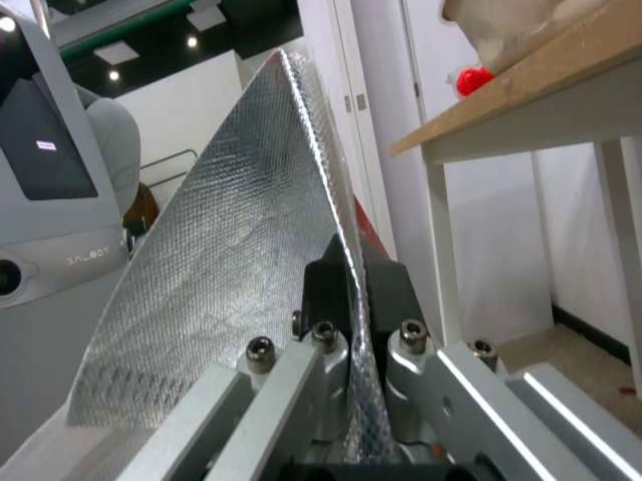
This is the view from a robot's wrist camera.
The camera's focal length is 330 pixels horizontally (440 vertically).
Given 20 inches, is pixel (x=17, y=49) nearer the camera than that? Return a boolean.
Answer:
True
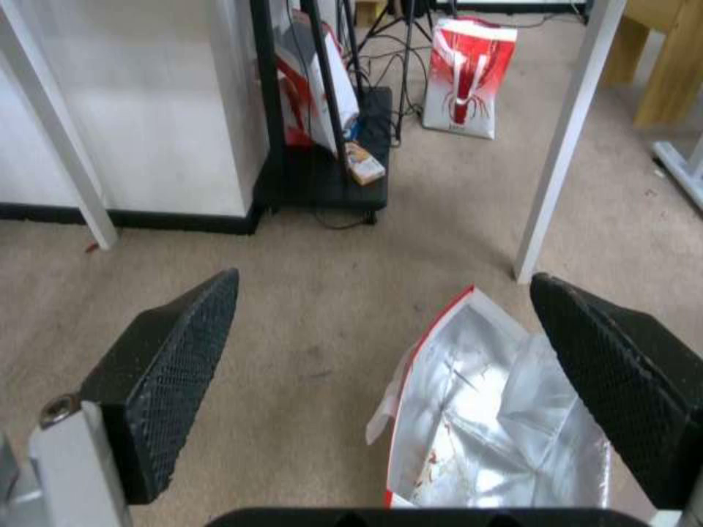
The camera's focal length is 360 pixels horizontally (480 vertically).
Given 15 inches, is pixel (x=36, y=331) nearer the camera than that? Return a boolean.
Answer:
False
